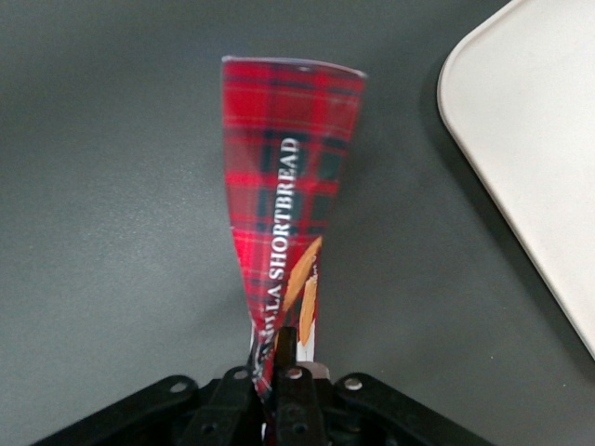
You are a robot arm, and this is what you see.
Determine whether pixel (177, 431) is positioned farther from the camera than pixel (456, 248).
no
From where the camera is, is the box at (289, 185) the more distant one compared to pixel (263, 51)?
no
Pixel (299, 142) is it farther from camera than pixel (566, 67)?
no
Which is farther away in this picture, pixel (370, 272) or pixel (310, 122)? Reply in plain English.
For pixel (370, 272) versus pixel (310, 122), the deeper object is pixel (370, 272).
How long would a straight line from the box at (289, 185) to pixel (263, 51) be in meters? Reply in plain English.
The straight-line distance between the box at (289, 185) and pixel (263, 51) is 0.12 meters.
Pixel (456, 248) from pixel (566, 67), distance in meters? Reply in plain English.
A straight line from pixel (456, 248) to pixel (566, 67) would be 0.12 meters long.
